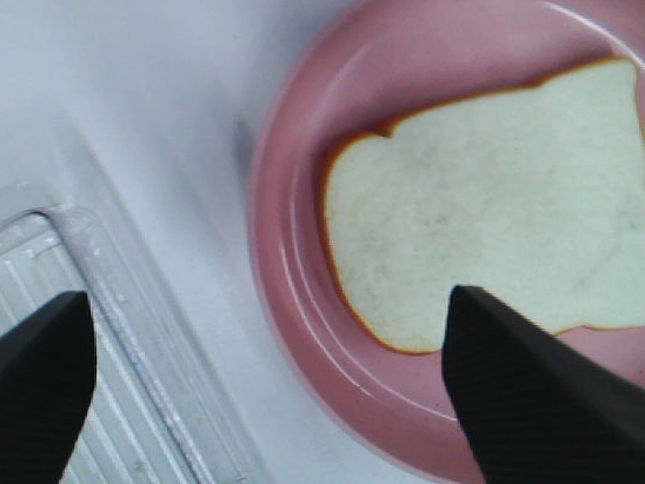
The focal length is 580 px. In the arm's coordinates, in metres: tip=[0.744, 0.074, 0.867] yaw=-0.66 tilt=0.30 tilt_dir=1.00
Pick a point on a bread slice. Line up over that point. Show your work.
Bread slice: at (509, 193)
Spot straight below the gripper: (269, 236)
Error right in the image ≈ 0.093 m
Error up in the image ≈ 0.020 m
Image right, in the arm's axes = (cos(yaw), sin(yaw)) = (cos(-0.66), sin(-0.66)) = (0.790, -0.613)
Image up, in the arm's axes = (-sin(yaw), cos(yaw)) = (0.613, 0.790)
Move = error right · image right + error up · image up = 0.093 · (0.790, -0.613) + 0.020 · (0.613, 0.790) = (0.086, -0.041) m
New position = tip + move = (0.744, 0.074) + (0.086, -0.041) = (0.830, 0.033) m
Length of the move = √(0.086² + (-0.041)²) = 0.095 m
Lined up before moving (within 0.02 m)? 0.095 ≥ 0.02, so no
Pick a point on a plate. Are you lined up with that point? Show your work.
Plate: at (470, 25)
Spot straight below the gripper: (269, 236)
Error right in the image ≈ 0.082 m
Error up in the image ≈ 0.088 m
Image right, in the arm's axes = (cos(yaw), sin(yaw)) = (cos(-0.66), sin(-0.66)) = (0.790, -0.613)
Image up, in the arm's axes = (-sin(yaw), cos(yaw)) = (0.613, 0.790)
Move = error right · image right + error up · image up = 0.082 · (0.790, -0.613) + 0.088 · (0.613, 0.790) = (0.119, 0.019) m
New position = tip + move = (0.744, 0.074) + (0.119, 0.019) = (0.863, 0.093) m
Length of the move = √(0.119² + 0.019²) = 0.121 m
Lined up (within 0.02 m)? 0.121 ≥ 0.02, so no
